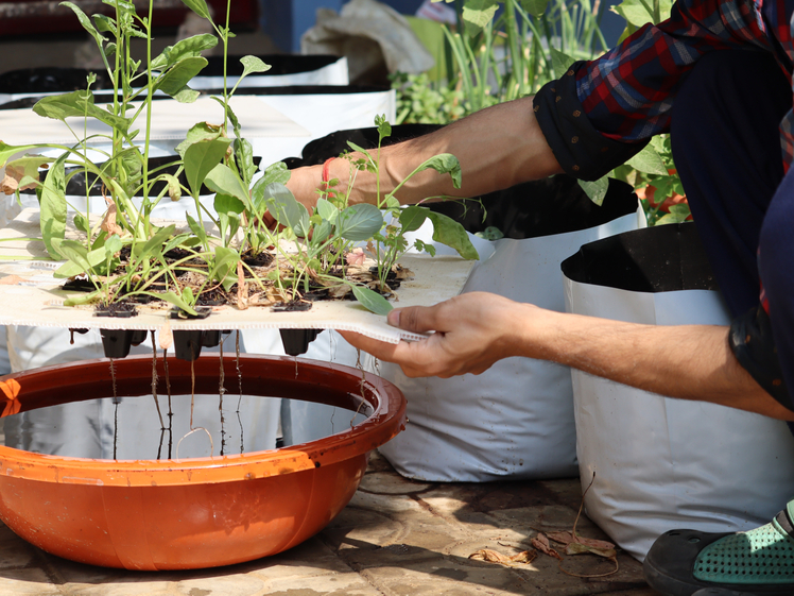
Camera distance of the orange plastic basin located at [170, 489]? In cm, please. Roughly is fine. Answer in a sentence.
The estimated depth of the orange plastic basin located at [170, 489] from the camera is 141 cm.
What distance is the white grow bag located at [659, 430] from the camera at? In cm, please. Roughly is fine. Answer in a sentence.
Measured from the camera, the white grow bag located at [659, 430] is 148 cm away.
